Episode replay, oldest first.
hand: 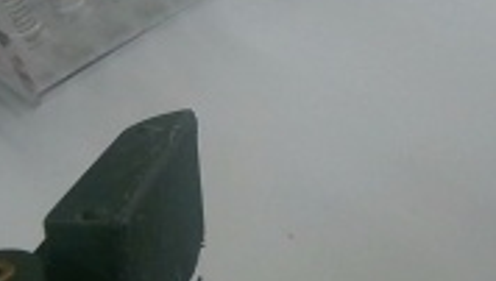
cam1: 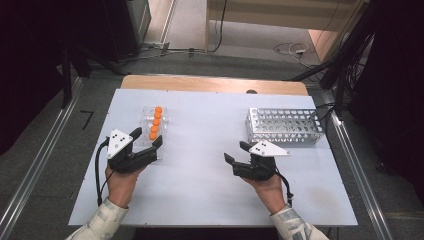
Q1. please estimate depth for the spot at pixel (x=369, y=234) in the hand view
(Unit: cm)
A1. Around 22 centimetres

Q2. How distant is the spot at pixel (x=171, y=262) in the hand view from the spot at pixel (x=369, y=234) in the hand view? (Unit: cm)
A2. Around 14 centimetres

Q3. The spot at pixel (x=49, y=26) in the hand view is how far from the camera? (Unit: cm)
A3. Around 30 centimetres

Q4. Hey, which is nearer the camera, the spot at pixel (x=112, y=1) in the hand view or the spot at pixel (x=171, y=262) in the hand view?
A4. The spot at pixel (x=171, y=262) in the hand view

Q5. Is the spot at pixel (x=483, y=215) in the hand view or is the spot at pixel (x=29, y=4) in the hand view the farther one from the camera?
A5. The spot at pixel (x=29, y=4) in the hand view

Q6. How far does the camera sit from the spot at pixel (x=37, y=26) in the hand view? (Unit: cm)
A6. Around 30 centimetres

